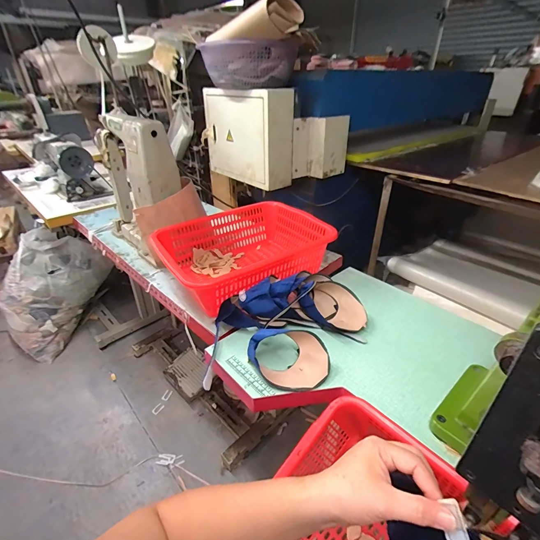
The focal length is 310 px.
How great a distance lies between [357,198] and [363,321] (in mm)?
1065

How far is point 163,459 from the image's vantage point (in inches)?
45.07

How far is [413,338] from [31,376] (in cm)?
162.8

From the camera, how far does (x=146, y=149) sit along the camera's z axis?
30.49 inches

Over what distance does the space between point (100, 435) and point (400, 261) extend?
1.546m

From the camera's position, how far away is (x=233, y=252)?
3.230 feet

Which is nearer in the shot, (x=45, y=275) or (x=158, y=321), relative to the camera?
(x=45, y=275)

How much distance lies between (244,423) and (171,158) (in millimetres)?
1001

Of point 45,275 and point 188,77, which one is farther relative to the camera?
point 188,77

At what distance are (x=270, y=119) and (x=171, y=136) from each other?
153.2cm

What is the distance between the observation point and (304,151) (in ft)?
4.387

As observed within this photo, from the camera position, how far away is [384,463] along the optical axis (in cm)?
29.2

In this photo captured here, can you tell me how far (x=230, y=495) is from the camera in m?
0.334

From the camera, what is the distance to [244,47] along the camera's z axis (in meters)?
1.053

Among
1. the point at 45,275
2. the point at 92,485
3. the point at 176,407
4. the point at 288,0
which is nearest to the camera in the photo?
the point at 288,0

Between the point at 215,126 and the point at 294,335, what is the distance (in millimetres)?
1168

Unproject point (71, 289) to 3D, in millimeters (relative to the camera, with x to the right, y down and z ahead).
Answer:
(-989, 95, 1535)

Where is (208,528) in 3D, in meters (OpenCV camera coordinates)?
(-0.062, 0.260, 0.310)

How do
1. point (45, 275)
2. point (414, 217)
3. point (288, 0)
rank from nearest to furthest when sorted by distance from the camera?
1. point (288, 0)
2. point (45, 275)
3. point (414, 217)

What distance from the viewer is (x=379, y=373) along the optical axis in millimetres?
585

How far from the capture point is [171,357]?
5.029 ft

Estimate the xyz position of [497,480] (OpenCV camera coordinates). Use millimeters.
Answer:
(157, 146, 213)

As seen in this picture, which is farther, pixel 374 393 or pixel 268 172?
pixel 268 172
